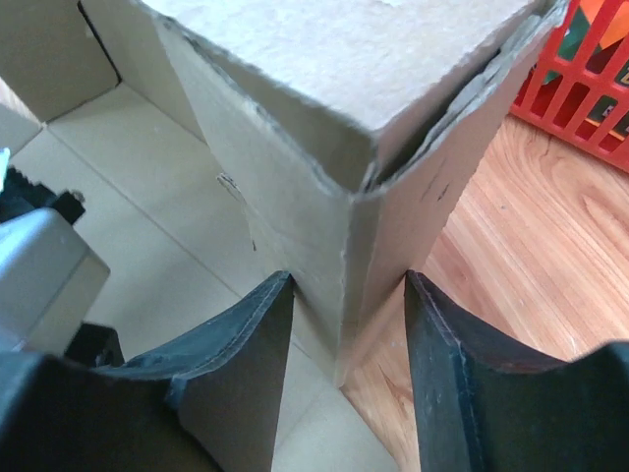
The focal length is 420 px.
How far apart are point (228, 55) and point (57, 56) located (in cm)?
27.6

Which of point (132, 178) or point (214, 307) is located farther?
point (132, 178)

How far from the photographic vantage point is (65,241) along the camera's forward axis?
0.111 meters

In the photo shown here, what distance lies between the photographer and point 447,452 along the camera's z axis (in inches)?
3.02

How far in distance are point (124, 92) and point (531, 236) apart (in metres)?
0.292

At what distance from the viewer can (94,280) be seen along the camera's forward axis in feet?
0.387

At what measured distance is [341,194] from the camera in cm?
6.9

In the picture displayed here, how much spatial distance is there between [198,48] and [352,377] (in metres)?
0.194

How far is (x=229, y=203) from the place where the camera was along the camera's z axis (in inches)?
10.68

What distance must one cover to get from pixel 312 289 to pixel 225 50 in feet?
0.248

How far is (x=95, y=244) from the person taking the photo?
0.273 meters

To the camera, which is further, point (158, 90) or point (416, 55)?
point (158, 90)

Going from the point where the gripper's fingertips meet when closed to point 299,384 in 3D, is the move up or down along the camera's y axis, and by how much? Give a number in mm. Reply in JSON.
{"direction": "down", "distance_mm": 63}

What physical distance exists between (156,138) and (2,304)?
221 mm

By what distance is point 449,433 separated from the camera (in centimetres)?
7.5

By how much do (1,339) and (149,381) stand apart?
0.214 feet

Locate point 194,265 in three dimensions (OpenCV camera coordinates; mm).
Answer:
(-72, 18, 260)

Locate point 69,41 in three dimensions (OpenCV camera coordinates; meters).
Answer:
(-0.155, -0.123, 0.277)

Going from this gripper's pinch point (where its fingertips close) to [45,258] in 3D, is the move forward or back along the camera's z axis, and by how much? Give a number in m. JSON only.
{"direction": "back", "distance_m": 0.044}

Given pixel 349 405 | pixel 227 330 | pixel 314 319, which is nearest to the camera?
pixel 227 330

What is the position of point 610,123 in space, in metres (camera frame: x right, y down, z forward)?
(0.155, -0.059, 0.207)

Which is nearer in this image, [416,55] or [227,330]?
[416,55]

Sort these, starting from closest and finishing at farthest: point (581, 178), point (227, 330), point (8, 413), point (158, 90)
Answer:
point (8, 413) → point (227, 330) → point (581, 178) → point (158, 90)

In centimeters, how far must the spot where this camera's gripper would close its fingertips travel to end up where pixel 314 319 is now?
1.5

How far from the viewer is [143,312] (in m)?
0.255

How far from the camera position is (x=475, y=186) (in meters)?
0.253

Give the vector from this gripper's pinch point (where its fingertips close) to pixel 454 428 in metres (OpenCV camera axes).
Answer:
(0.019, 0.016, -0.078)
